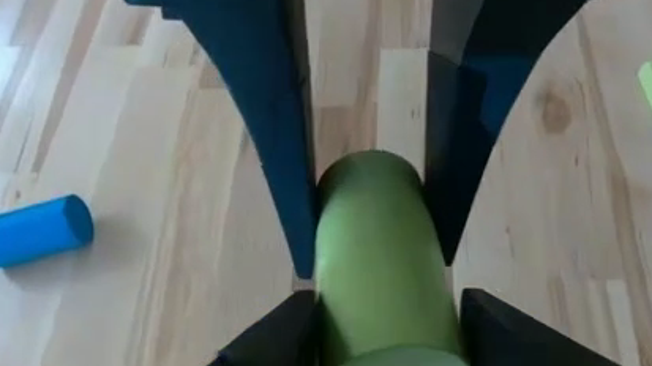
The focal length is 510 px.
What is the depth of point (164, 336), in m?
0.278
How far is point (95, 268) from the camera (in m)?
0.302
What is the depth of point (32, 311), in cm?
29.4
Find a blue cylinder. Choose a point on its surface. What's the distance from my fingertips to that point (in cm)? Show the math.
Where the fingertips would meet: pixel (394, 316), depth ~ 11.0 cm
Blue cylinder: pixel (30, 234), depth ~ 28.8 cm
Ahead = object depth - fingertip depth = 28.8 - 11.0 = 17.8 cm
Right of the fingertips ~ -19.0 cm
Down from the fingertips ~ -1.5 cm
Total distance = sqrt(ahead**2 + right**2 + down**2) = sqrt(17.8**2 + (-19.0)**2 + (-1.5)**2) = 26.1 cm
